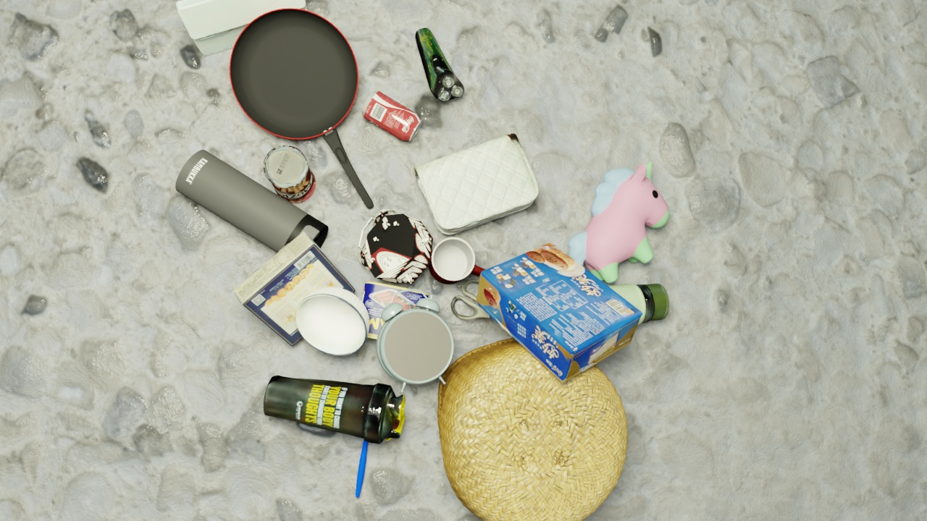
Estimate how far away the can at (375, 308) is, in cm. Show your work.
Edges: (363, 296), (427, 296)
Physical span ~ 10.9 cm
Span in pixels = 427 - 363 = 64 px
Focal length ~ 660 px
Depth = focal length * physical span / span in pixels = 660 * 10.9 / 64 = 112.4 cm
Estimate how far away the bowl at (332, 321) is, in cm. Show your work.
Edges: (295, 319), (369, 319)
Physical span ~ 11.8 cm
Span in pixels = 369 - 295 = 74 px
Depth = focal length * physical span / span in pixels = 660 * 11.8 / 74 = 105.2 cm
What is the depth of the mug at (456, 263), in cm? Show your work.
Edges: (429, 268), (474, 252)
Physical span ~ 8.2 cm
Span in pixels = sqrt((474 - 429)**2 + (268 - 252)**2) = 48 px
Depth = focal length * physical span / span in pixels = 660 * 8.2 / 48 = 112.7 cm
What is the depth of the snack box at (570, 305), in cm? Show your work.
Edges: (507, 260), (611, 354)
Physical span ~ 21.6 cm
Span in pixels = sqrt((611 - 507)**2 + (354 - 260)**2) = 140 px
Depth = focal length * physical span / span in pixels = 660 * 21.6 / 140 = 101.8 cm
